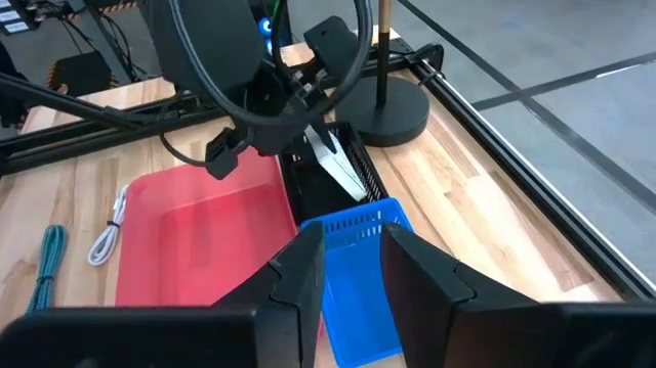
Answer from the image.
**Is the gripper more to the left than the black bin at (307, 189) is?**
no

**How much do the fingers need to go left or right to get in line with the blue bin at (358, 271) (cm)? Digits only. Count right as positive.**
2.6

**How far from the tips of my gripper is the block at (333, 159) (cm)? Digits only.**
25.2

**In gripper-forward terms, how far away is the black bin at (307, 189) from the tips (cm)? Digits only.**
29.8

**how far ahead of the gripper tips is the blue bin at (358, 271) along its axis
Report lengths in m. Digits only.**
0.226

